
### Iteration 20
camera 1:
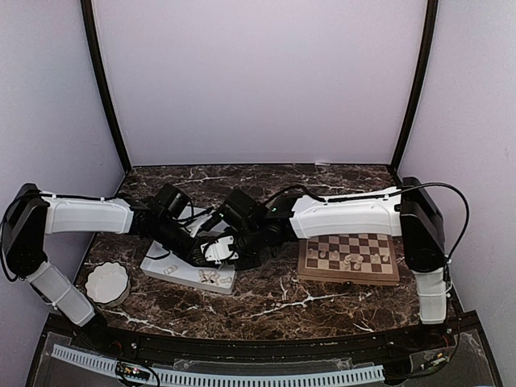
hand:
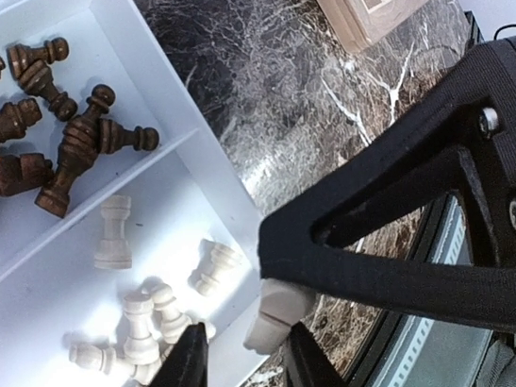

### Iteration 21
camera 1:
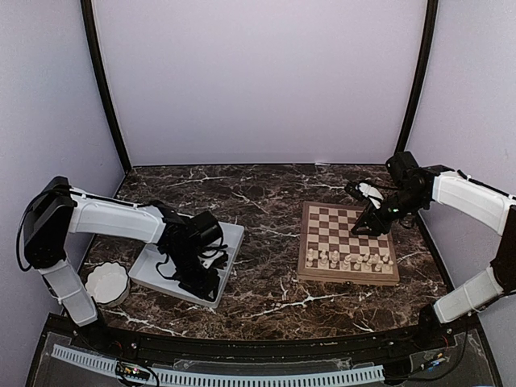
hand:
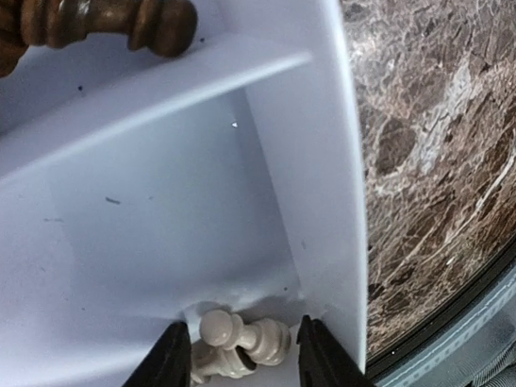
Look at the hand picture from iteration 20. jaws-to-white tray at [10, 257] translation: 9.8 centimeters left, 0.7 centimeters up and 2.0 centimeters forward
